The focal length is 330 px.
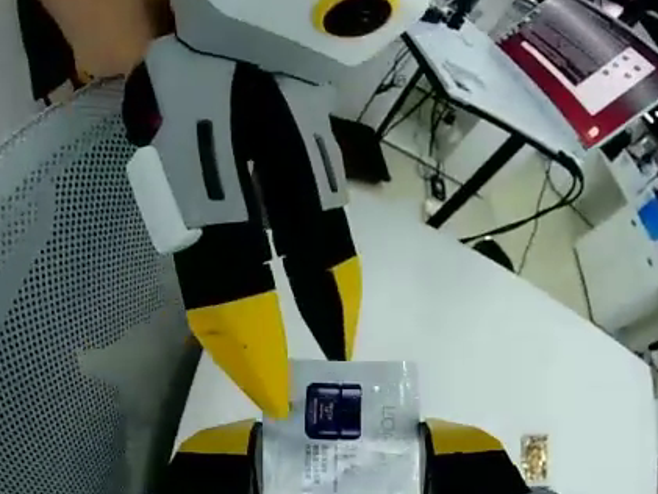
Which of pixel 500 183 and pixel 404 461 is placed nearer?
pixel 404 461

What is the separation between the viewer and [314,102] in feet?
0.452

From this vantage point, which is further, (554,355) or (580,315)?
(580,315)

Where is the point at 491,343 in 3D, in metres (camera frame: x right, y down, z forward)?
(0.202, 0.116, 0.362)

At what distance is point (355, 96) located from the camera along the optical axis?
160.6 centimetres

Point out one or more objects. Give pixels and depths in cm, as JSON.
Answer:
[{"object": "sachet", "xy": [339, 435], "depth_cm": 11.0}]

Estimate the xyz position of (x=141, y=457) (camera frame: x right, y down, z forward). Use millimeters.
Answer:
(-139, 147, 174)

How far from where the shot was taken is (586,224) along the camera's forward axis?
115.96 inches

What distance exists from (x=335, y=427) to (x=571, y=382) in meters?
0.501

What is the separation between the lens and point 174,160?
7.9 cm

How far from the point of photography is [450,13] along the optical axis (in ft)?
3.347

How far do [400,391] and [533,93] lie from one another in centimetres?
52.8

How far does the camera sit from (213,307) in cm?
9.2

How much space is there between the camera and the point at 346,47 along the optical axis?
0.105m

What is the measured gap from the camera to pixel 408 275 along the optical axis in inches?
14.32

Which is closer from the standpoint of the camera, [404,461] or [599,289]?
[404,461]

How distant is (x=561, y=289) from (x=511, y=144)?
1.992m

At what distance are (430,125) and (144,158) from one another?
7.476 ft
